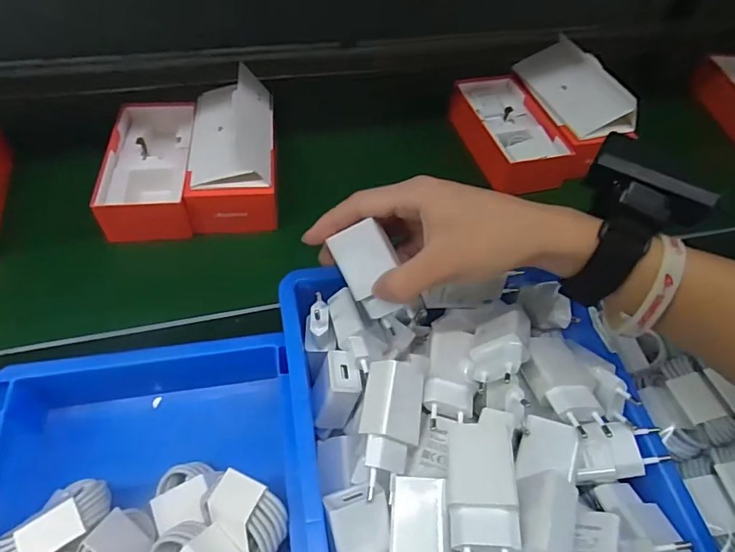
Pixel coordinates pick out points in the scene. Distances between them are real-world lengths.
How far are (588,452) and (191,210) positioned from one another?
16.44 inches

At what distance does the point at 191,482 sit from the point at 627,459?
0.969ft

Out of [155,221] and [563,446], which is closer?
[563,446]

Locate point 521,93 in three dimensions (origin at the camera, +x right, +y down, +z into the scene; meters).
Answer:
(0.205, -0.243, 0.646)

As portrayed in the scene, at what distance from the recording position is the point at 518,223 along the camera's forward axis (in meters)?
0.29

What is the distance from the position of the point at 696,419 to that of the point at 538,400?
0.377 ft

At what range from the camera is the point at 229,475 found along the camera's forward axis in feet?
1.05

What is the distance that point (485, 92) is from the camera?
2.172 feet

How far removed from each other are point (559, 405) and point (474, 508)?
97 millimetres

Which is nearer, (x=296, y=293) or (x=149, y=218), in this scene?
(x=296, y=293)

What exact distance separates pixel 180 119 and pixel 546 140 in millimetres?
462

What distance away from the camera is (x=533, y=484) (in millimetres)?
267

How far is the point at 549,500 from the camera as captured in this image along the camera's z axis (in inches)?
10.35

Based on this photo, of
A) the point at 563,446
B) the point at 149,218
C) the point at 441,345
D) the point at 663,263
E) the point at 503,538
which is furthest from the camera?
the point at 149,218

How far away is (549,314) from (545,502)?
0.16 m

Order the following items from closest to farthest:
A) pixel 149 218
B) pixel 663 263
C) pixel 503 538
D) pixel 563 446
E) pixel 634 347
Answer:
pixel 503 538 → pixel 663 263 → pixel 563 446 → pixel 634 347 → pixel 149 218

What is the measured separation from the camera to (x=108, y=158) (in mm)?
524

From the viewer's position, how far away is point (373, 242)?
31.2 centimetres

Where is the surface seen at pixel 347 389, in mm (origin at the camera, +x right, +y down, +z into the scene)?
(-14, 77, 329)

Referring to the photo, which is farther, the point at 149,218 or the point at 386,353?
the point at 149,218

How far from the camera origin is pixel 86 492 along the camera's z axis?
0.31 m

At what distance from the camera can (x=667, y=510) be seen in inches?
12.07

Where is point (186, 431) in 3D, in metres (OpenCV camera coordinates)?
(-0.146, 0.125, 0.391)
